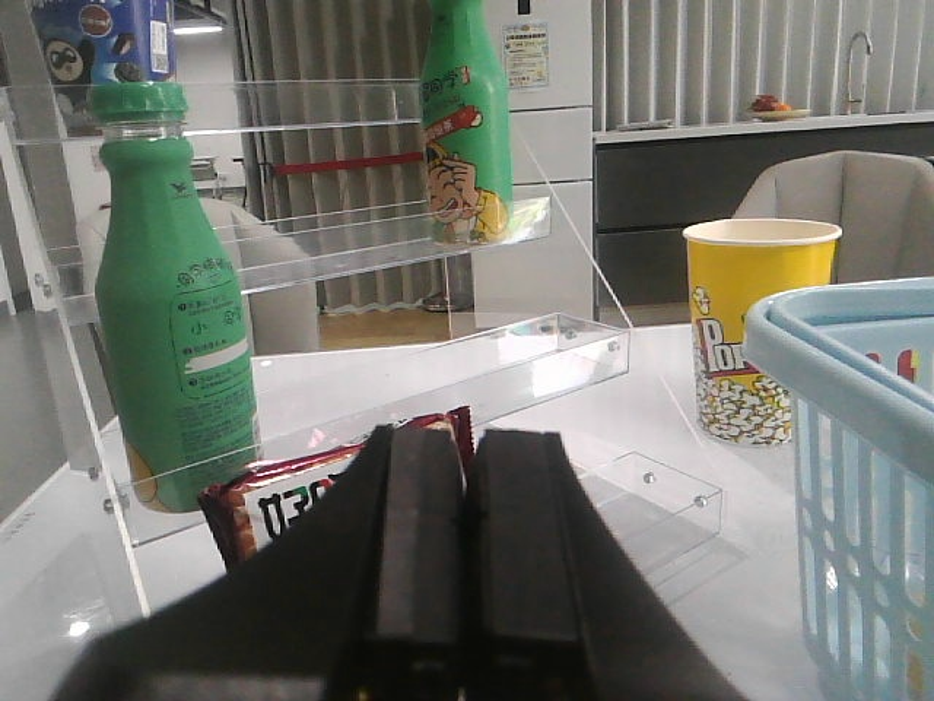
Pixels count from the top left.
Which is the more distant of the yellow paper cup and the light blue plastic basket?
the yellow paper cup
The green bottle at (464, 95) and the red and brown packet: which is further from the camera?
the green bottle
